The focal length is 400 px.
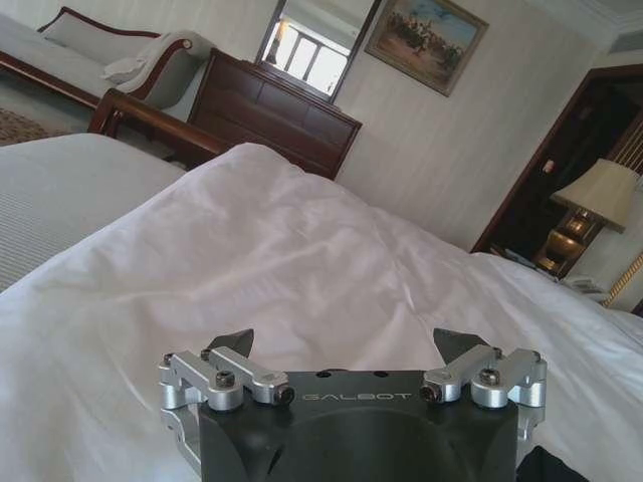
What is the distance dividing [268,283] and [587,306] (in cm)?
118.9

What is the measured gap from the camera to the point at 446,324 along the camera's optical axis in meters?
0.727

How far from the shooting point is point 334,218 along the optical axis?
1022 mm

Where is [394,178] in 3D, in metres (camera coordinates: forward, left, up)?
(3.515, -0.626, 0.600)

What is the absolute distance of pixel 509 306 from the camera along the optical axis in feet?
3.500

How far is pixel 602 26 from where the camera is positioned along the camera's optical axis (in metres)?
3.175

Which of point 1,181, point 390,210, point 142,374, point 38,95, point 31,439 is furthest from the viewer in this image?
point 390,210

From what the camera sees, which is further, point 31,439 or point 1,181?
point 1,181

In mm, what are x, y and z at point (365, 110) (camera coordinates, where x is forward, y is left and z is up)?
(3308, -346, 1129)

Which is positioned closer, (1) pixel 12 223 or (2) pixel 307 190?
(1) pixel 12 223

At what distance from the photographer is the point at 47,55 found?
2.404m

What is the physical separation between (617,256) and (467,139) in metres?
1.574

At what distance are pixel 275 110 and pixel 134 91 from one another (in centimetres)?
92.5

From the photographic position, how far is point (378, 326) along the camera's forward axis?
581 millimetres

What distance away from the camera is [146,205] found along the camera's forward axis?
22.34 inches

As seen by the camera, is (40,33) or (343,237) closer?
(343,237)

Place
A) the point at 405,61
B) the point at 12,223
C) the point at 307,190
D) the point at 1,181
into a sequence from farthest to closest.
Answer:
1. the point at 405,61
2. the point at 307,190
3. the point at 1,181
4. the point at 12,223

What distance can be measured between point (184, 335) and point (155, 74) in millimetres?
2587

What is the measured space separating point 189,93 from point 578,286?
289.6 cm

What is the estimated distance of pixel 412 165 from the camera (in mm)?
3484

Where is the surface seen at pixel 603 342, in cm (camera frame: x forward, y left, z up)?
(109.6, -78.0, -27.1)

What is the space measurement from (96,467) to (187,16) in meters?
3.485

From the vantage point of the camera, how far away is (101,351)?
0.275 meters
